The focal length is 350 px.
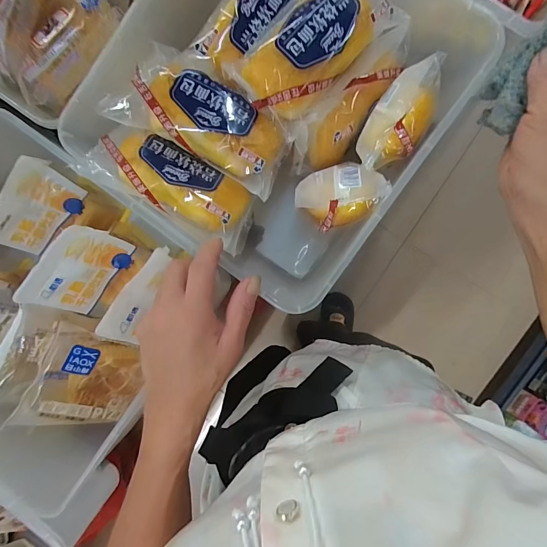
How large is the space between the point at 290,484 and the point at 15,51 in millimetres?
417

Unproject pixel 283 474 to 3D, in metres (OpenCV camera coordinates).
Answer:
(0.006, 0.126, 0.223)

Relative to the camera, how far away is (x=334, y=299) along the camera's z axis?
1.21m

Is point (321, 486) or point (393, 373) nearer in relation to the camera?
point (321, 486)

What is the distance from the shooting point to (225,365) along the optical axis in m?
0.29

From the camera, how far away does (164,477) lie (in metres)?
0.28

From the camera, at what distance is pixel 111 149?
12.56 inches

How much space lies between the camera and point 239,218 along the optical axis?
0.34m

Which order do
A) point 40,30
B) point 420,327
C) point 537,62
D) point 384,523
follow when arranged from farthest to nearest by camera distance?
1. point 420,327
2. point 40,30
3. point 537,62
4. point 384,523

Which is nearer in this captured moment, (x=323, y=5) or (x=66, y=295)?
(x=323, y=5)

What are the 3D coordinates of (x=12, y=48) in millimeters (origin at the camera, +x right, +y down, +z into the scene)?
(-232, -199, 314)

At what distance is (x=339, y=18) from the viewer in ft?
0.95

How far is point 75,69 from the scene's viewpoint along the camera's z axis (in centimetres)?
33.9

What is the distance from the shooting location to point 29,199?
357 millimetres

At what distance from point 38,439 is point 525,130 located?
1.895 ft

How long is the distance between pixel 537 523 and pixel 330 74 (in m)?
0.33

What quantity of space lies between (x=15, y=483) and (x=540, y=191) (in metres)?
0.60

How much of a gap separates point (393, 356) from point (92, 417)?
365 millimetres

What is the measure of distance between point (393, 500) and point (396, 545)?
0.068 ft

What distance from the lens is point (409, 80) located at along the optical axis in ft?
0.93

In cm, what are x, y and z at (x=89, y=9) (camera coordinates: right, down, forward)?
(-17.3, -24.8, 33.2)

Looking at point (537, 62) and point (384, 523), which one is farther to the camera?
point (537, 62)

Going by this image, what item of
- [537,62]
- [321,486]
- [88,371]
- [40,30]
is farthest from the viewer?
[88,371]
